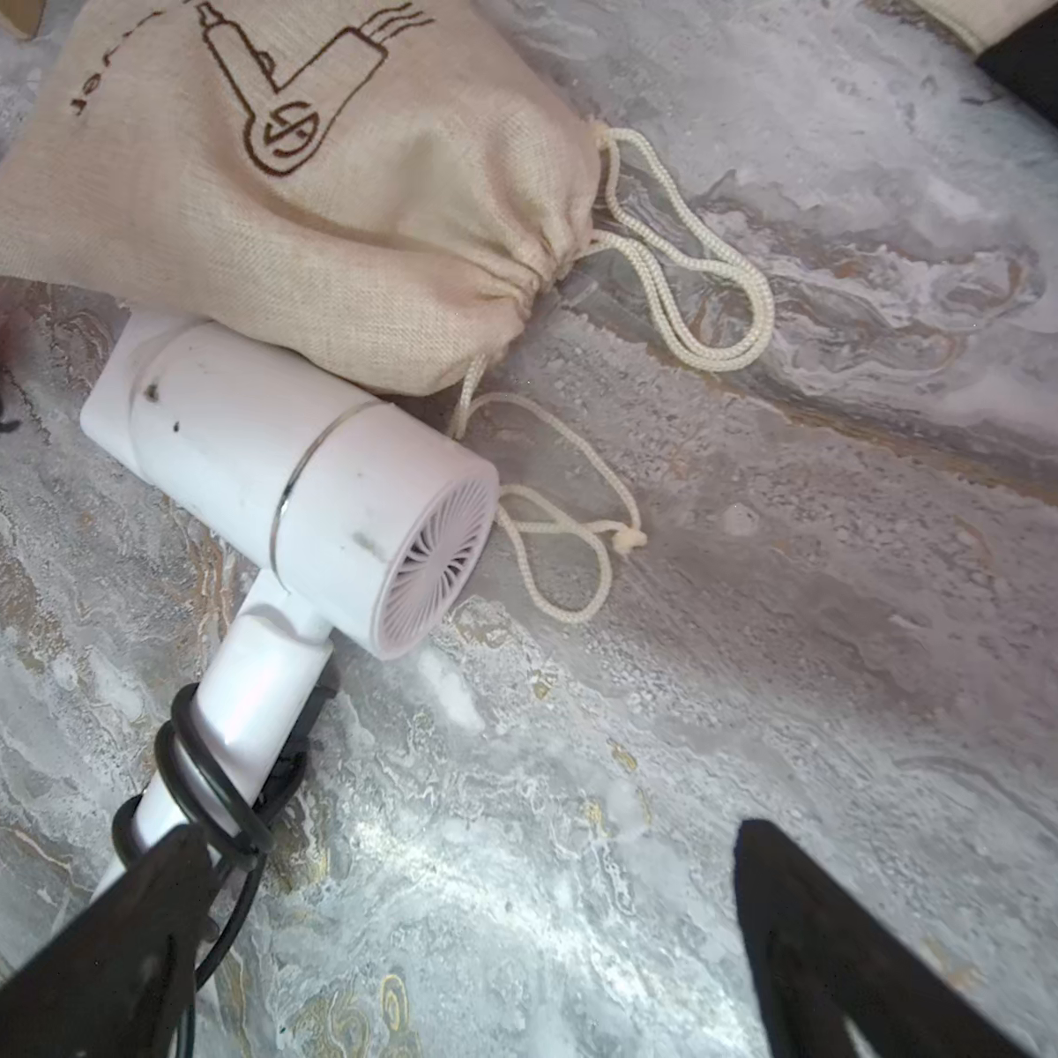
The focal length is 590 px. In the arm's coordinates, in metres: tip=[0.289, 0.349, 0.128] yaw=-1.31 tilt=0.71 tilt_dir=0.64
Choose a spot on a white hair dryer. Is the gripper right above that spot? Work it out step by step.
White hair dryer: at (346, 497)
Spot straight below the gripper: (566, 744)
Gap right in the image ≈ -0.048 m
Gap up in the image ≈ 0.068 m
Image right, in the arm's axes = (cos(yaw), sin(yaw)) = (cos(-1.31), sin(-1.31)) = (0.258, -0.966)
Image up, in the arm's axes = (-sin(yaw), cos(yaw)) = (0.966, 0.258)
Move = gap right · image right + gap up · image up = -0.048 · (0.258, -0.966) + 0.068 · (0.966, 0.258) = (0.053, 0.064) m
New position = tip + move = (0.289, 0.349) + (0.053, 0.064) = (0.342, 0.413) m
Length of the move = √(0.053² + 0.064²) = 0.083 m
Lined up (within 0.02 m)? 0.083 ≥ 0.02, so no
